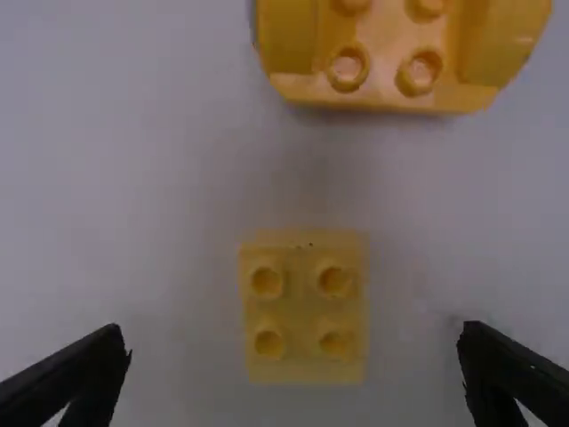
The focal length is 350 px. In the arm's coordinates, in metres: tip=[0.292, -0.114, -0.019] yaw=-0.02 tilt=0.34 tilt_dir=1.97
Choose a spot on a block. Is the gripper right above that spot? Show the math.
Block: at (302, 307)
Going straight down, the gripper lands at: (293, 342)
Offset right in the picture ~ 0.003 m
Offset up in the picture ~ 0.011 m
Picture right, in the arm's axes = (cos(yaw), sin(yaw)) = (cos(-0.02), sin(-0.02)) = (1.000, -0.020)
Picture up, in the arm's axes = (-sin(yaw), cos(yaw)) = (0.020, 1.000)
Move = offset right * picture right + offset up * picture up = 0.003 * (1.000, -0.020) + 0.011 * (0.020, 1.000) = (0.003, 0.011) m
New position = tip + move = (0.292, -0.114) + (0.003, 0.011) = (0.295, -0.103) m
Length of the move = sqrt(0.003**2 + 0.011**2) = 0.011 m
Lined up (within 0.02 m)? 0.011 < 0.02, so yes
